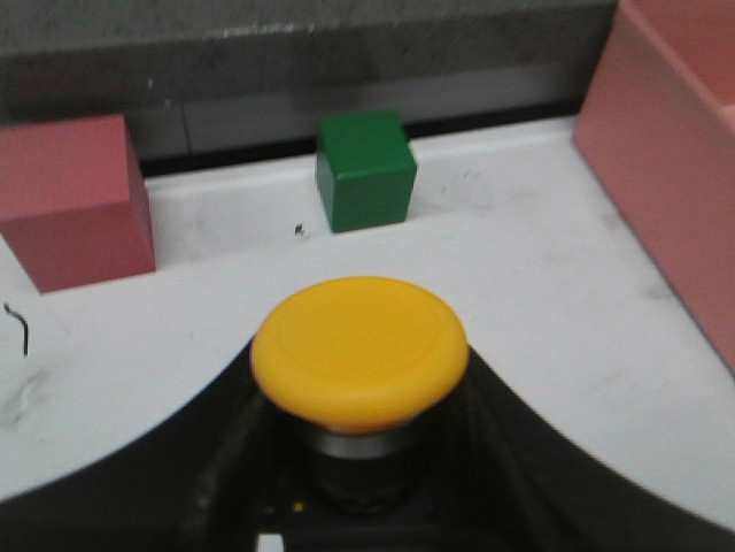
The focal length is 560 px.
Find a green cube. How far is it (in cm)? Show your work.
Pixel: (365, 163)
Opposite edges: (356, 114), (375, 225)
Span in pixels = √((375 - 356)² + (225 - 114)²) = 113 px
Actual span ≈ 6.6 cm
Distance from the camera = focal length · actual span / span in pixels = 560 · 6.6 / 113 = 32.7 cm
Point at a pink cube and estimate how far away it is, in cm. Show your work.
Pixel: (75, 217)
Opposite edges: (63, 122), (82, 284)
Span in pixels = √((82 - 63)² + (284 - 122)²) = 163 px
Actual span ≈ 8.4 cm
Distance from the camera = focal length · actual span / span in pixels = 560 · 8.4 / 163 = 28.9 cm
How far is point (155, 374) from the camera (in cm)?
28.0
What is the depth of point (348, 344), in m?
0.10
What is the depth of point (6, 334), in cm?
28.6
